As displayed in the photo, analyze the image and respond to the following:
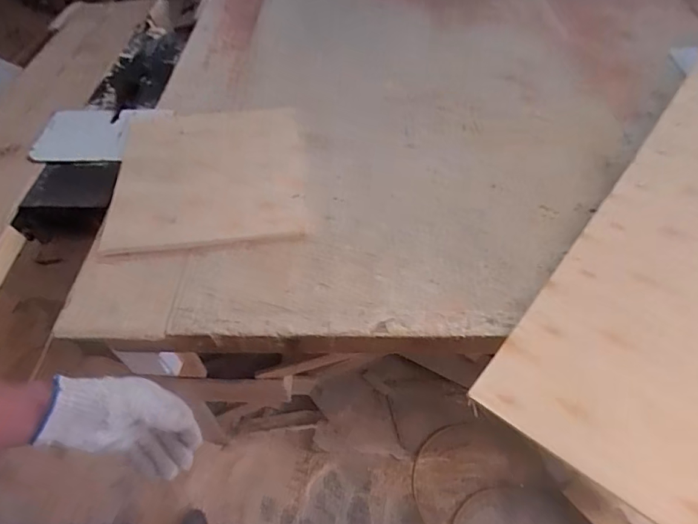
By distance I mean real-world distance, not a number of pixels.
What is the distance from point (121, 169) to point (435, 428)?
1.057m

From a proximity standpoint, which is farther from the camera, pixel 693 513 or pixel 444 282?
pixel 444 282

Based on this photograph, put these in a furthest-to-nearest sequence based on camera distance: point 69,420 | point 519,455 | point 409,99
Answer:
1. point 519,455
2. point 409,99
3. point 69,420

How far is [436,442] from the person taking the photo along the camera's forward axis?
1.323m

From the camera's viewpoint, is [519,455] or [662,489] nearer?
[662,489]

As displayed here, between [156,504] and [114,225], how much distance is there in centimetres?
84.8

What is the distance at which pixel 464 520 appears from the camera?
47.82 inches

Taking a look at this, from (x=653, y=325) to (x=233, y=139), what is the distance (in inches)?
30.16

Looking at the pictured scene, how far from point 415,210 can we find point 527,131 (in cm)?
39.0

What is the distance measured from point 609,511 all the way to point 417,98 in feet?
3.515

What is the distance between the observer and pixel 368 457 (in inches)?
52.02

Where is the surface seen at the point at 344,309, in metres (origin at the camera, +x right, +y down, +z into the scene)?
(-0.007, 0.069, 0.665)

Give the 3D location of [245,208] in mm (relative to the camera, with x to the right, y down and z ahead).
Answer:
(-179, -93, 801)

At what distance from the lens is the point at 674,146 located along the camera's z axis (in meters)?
0.783

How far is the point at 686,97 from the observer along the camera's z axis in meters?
0.844

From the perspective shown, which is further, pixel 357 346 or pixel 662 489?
pixel 357 346

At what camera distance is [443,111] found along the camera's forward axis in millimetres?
973

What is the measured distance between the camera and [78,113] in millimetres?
992

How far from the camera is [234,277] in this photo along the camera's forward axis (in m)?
0.704

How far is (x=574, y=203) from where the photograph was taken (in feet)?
2.556

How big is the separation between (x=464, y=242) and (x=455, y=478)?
2.729ft

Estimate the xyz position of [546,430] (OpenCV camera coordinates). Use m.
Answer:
(0.227, 0.194, 0.530)

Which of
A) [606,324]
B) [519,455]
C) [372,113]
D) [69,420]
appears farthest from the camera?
[519,455]
